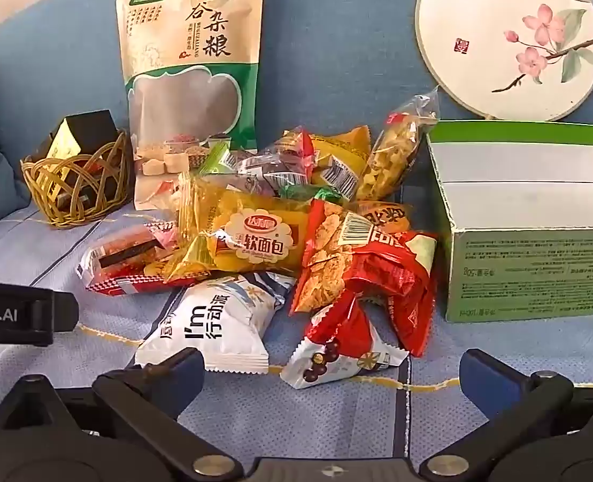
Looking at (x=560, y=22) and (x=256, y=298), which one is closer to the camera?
(x=256, y=298)

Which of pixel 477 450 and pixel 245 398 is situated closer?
pixel 477 450

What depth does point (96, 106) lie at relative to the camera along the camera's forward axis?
1.511 feet

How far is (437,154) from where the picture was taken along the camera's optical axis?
35.2cm

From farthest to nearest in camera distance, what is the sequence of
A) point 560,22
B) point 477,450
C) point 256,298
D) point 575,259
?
point 560,22 > point 256,298 > point 575,259 > point 477,450

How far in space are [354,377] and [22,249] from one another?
1.279ft

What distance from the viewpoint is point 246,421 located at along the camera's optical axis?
172mm

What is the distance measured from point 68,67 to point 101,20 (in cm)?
8.3

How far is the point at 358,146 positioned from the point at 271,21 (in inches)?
6.47

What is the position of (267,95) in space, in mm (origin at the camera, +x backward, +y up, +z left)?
(-391, 149, 32)

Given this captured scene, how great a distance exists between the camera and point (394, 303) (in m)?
0.189

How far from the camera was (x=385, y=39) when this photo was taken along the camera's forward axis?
1.142 feet

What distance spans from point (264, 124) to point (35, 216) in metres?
0.347

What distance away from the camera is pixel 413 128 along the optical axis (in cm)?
26.1

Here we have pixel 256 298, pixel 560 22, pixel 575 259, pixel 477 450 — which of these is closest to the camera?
pixel 477 450

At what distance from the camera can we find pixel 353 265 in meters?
0.186

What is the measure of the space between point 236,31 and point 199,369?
0.331 meters

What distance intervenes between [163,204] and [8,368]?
0.220 meters

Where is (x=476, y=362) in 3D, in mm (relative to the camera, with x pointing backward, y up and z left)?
(-109, -37, -54)

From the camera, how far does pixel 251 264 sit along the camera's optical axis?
0.226m

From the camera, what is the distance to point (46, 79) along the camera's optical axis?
0.471m

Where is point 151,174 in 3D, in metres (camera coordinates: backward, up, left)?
(-0.370, 0.066, 0.144)
